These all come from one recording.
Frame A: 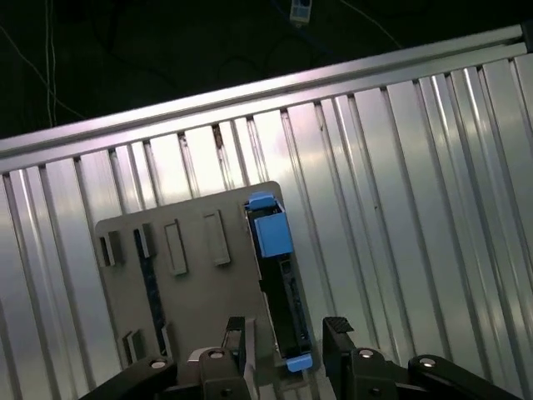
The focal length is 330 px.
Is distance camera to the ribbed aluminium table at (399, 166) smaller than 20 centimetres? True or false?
false
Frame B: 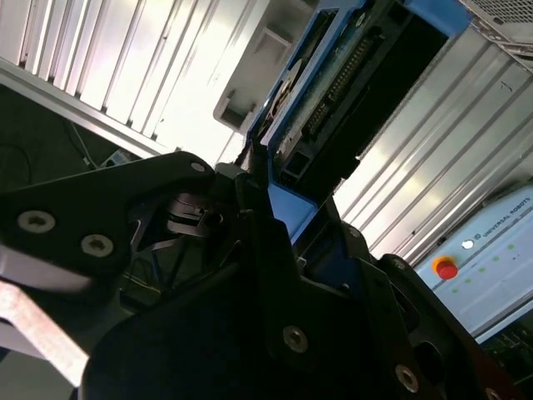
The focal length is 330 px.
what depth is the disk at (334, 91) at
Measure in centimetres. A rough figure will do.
12
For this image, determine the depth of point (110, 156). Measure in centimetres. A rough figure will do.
140
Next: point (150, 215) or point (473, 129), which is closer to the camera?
point (150, 215)
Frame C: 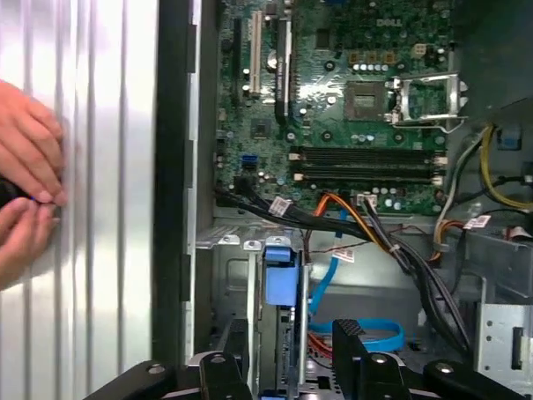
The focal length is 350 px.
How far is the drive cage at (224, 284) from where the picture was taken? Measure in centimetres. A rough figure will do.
40
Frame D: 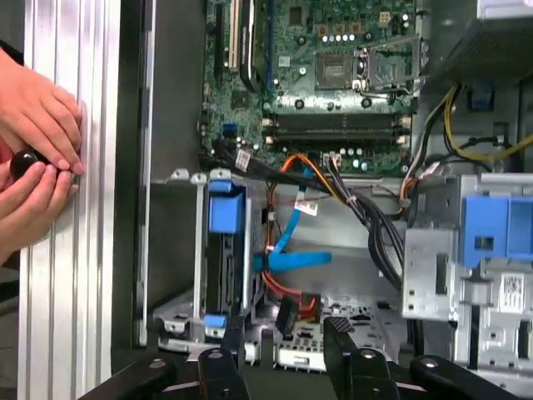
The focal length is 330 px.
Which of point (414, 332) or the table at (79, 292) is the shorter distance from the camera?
point (414, 332)
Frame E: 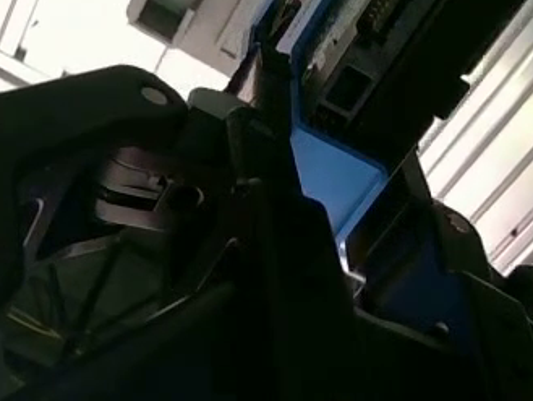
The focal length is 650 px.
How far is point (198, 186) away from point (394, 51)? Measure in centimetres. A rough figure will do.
4
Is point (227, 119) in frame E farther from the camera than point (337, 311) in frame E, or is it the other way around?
point (227, 119) in frame E
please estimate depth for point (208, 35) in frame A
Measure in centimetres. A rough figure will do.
122
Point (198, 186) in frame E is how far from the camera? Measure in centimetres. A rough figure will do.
11
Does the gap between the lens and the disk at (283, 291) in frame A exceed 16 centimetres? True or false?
true
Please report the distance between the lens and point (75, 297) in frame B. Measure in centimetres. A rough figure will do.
6
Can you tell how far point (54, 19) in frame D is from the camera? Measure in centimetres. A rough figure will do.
48
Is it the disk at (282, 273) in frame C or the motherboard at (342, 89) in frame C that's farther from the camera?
motherboard
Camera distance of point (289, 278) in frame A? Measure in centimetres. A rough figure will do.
22
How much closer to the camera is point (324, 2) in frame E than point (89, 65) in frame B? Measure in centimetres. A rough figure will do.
31
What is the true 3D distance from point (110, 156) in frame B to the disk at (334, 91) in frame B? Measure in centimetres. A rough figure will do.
146
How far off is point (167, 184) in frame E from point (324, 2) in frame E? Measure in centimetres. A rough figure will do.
6
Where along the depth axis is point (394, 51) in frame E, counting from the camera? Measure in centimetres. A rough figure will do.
12
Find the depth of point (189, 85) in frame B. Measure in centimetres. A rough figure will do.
46
